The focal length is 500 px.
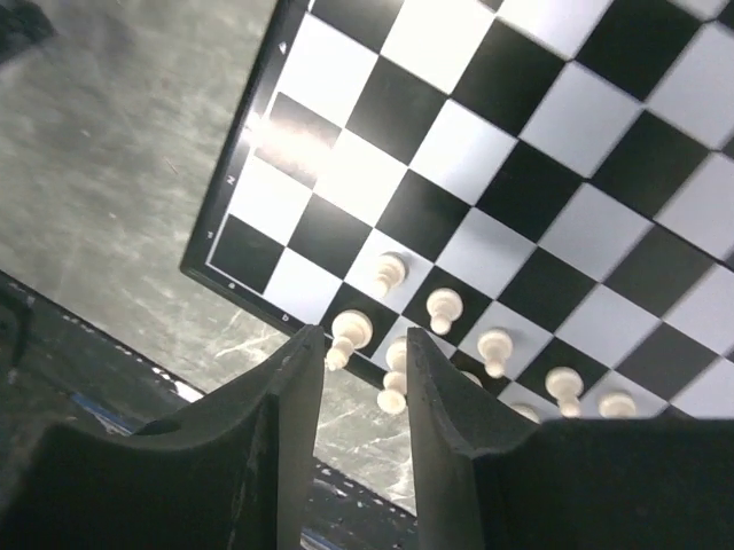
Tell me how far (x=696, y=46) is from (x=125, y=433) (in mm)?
377

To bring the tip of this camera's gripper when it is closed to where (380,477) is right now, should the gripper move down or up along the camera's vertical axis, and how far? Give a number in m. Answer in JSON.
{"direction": "down", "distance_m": 0.108}

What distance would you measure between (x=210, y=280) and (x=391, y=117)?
125 mm

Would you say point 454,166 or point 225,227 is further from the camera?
point 225,227

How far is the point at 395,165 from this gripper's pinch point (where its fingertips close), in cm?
8.8

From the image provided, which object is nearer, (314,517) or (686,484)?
(686,484)

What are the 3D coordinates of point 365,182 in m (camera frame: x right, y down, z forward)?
(-0.001, -0.040, 0.215)

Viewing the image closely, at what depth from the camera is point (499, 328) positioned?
0.748 ft

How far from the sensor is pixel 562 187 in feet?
0.641

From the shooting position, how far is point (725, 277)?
0.195 metres

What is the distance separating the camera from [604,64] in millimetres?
175

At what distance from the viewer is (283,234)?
235 mm

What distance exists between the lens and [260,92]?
21.0cm

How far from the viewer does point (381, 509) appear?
32.1 cm

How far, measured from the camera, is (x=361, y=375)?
26.0 centimetres

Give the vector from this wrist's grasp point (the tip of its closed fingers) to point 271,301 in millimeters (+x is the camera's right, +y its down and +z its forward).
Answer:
(-47, -4, 104)

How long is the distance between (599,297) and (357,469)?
0.185 m

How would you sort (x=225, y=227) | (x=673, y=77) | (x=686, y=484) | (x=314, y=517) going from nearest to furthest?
1. (x=686, y=484)
2. (x=673, y=77)
3. (x=225, y=227)
4. (x=314, y=517)

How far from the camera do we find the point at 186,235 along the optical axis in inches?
10.61

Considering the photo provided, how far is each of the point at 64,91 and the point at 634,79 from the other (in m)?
0.260

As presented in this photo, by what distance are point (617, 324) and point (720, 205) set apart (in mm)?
62

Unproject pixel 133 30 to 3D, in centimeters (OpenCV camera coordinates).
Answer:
(-10.7, -11.2, 22.9)

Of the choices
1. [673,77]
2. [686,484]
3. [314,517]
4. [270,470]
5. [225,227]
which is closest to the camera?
[686,484]

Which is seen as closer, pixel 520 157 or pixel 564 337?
pixel 520 157

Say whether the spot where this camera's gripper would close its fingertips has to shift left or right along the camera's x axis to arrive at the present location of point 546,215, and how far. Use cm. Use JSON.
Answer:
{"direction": "right", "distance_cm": 7.5}

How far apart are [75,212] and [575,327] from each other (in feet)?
0.884

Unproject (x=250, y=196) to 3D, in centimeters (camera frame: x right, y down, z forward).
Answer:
(-5.4, -3.6, 23.2)
